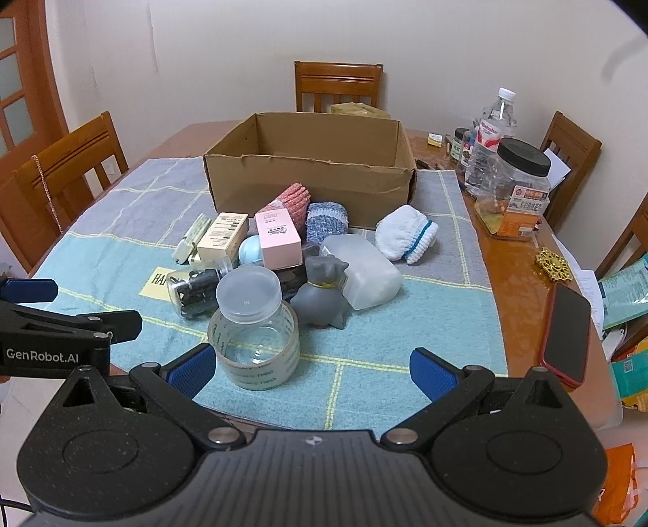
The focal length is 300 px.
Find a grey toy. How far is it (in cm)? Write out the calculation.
Location: (318, 303)
Endpoints: (316, 325), (325, 256)
Span in the image = √((325 − 316)² + (325 − 256)²) = 70 px
Actual span ≈ 7.1 cm
Depth = focal length × actual span ÷ span in the image = 300 × 7.1 ÷ 70 = 30.4 cm
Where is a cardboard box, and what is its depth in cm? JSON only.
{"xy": [369, 145], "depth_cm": 53.2}
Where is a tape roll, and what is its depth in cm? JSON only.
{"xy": [268, 374], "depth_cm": 24.3}
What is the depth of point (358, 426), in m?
0.238
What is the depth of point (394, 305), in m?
0.333
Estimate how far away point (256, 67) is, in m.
1.123
